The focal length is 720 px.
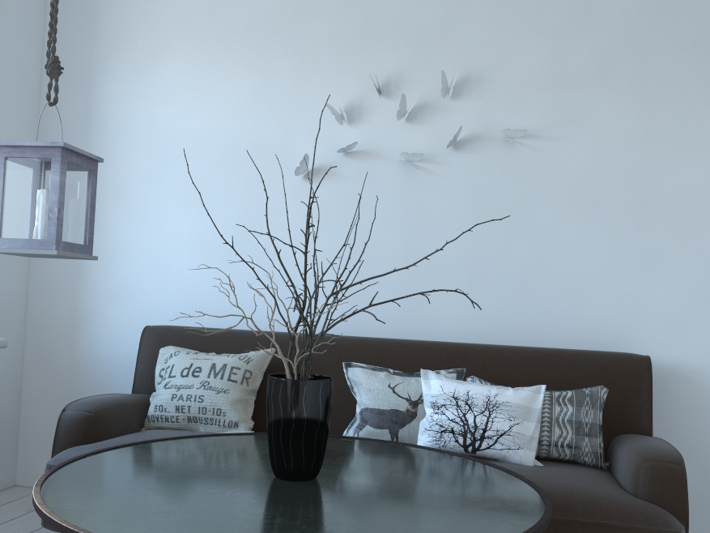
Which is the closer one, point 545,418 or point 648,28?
point 545,418

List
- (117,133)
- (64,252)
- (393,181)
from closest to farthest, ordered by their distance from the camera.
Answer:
(64,252)
(393,181)
(117,133)

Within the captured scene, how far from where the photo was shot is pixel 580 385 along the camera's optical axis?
2750 millimetres

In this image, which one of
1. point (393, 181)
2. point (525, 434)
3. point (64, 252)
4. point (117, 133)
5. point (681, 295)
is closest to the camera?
point (64, 252)

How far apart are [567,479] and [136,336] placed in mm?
2109

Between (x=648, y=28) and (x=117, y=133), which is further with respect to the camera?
(x=117, y=133)

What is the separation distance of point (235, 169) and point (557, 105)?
1.47 m

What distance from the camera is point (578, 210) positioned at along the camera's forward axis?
120 inches

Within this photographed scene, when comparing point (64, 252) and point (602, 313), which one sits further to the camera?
point (602, 313)

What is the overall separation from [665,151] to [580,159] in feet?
1.10

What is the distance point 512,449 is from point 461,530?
3.25 ft

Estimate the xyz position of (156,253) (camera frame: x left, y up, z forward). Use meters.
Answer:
(0.95, 0.06, 3.43)

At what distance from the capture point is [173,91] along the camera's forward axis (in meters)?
3.47

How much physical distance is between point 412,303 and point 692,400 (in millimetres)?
1210

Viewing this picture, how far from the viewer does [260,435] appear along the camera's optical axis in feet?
8.16

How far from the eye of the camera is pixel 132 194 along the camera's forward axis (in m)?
3.48

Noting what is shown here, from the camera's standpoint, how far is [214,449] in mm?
2223

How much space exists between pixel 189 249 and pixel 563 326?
1.74 meters

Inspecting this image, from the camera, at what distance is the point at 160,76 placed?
3487mm

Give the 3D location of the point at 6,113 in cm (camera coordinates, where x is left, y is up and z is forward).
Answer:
(163, 71, 338)

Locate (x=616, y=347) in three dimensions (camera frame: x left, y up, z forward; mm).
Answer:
(-1088, -335, 2981)

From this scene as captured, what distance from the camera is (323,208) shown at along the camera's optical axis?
328 cm

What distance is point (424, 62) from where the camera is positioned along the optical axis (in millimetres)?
3225
